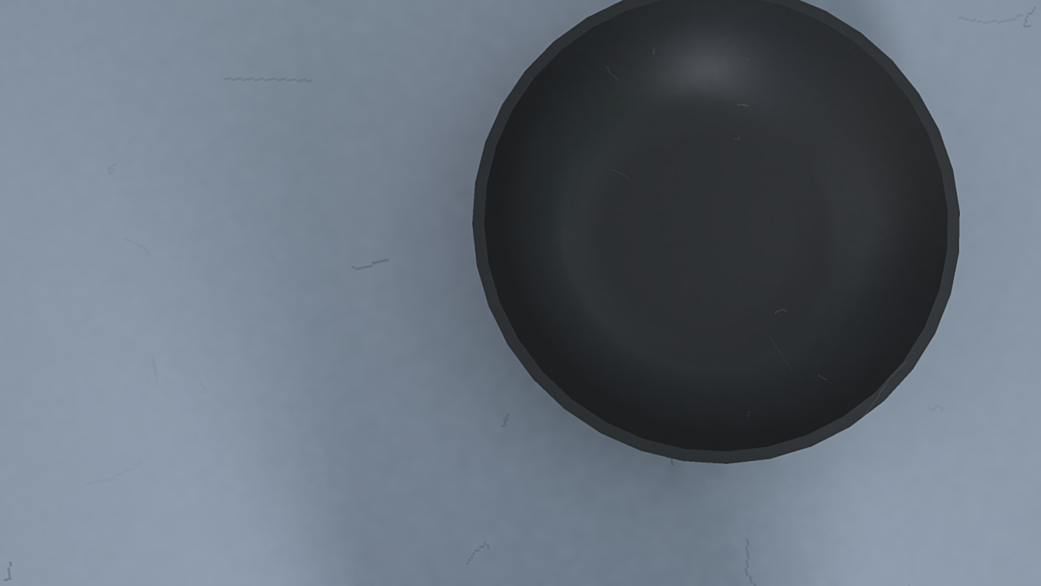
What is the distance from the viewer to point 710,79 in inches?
10.97

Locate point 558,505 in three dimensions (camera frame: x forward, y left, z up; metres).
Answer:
(0.276, -0.010, -0.058)

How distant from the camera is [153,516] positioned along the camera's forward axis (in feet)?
0.91

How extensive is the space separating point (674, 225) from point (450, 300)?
0.07 m

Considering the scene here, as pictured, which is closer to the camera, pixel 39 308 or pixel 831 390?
pixel 831 390

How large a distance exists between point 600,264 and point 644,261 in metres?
0.01

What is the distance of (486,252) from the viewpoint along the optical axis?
25.5cm

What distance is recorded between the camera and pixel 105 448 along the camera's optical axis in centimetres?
27.9

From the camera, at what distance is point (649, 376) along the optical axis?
0.27 metres

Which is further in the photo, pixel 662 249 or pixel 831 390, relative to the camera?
pixel 662 249

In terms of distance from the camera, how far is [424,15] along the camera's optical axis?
29.1 centimetres

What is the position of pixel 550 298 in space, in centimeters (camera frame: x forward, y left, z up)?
(27.0, -0.8, -0.1)

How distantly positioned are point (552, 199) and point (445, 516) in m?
0.09

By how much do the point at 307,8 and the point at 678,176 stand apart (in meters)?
0.12

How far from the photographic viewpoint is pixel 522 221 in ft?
0.88

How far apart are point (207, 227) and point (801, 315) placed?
166 mm

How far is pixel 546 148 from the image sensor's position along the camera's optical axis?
272 mm

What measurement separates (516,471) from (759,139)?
0.11 metres

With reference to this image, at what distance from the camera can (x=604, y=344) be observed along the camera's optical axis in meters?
0.27

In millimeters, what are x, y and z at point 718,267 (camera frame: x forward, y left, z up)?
(278, -54, 7)
